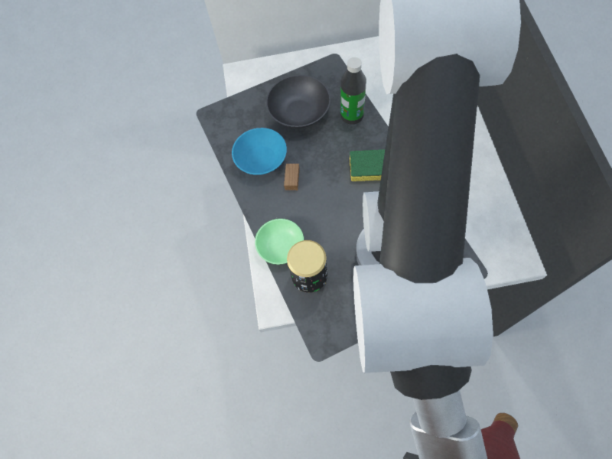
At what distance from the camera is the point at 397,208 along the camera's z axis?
0.456 m

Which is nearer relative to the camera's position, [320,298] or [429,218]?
[429,218]

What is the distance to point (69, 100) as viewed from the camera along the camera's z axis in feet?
6.760

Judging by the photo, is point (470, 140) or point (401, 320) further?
point (470, 140)

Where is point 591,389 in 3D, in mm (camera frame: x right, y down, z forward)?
(878, 490, 1466)

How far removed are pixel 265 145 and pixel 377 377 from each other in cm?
83.9

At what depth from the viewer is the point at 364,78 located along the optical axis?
3.382 feet

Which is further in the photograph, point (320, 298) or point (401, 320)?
point (320, 298)

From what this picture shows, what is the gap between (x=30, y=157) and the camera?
1949 mm

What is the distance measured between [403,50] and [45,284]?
1678 mm

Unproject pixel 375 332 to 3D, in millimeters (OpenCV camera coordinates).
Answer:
(62, 92, 425)

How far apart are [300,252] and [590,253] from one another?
569mm

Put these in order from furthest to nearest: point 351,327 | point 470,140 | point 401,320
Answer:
point 351,327
point 470,140
point 401,320

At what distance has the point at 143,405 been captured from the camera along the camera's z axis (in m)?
1.527

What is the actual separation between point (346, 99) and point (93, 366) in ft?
3.961

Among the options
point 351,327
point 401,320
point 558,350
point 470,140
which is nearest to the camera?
point 401,320

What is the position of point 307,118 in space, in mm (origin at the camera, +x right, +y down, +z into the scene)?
(3, -269, 1153)

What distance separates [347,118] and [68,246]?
121.9cm

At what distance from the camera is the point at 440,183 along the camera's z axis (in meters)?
0.440

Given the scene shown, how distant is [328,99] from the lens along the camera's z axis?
1127 millimetres

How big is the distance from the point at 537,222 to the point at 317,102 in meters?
0.592

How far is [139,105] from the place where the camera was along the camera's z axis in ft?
6.649

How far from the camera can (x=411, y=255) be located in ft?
1.450
